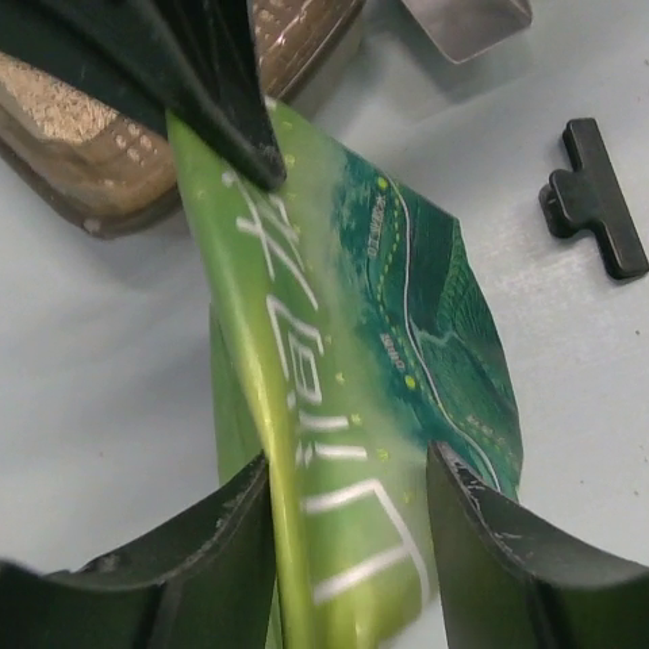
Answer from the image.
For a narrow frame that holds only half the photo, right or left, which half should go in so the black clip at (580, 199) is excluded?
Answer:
Left
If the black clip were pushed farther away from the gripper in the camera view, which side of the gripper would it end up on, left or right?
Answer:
Right
